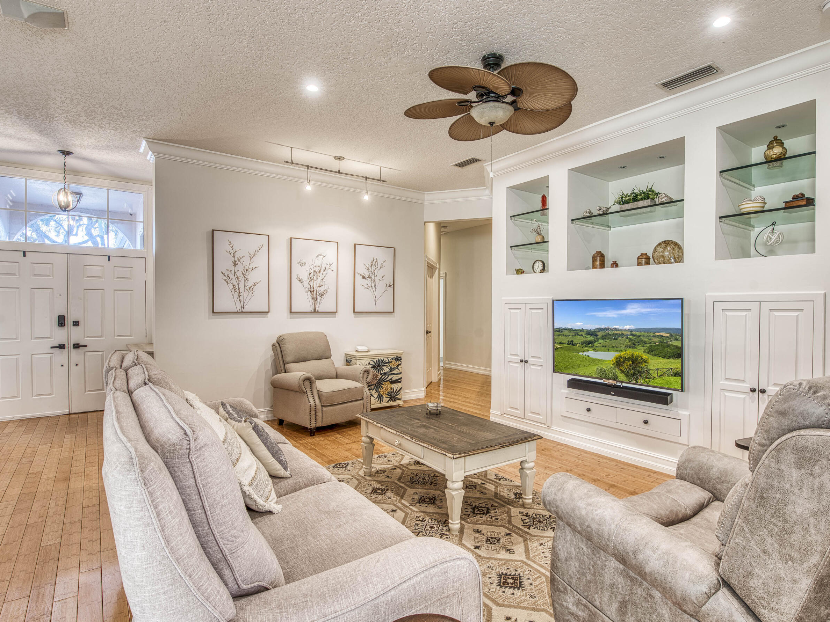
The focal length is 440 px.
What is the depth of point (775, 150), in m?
3.254
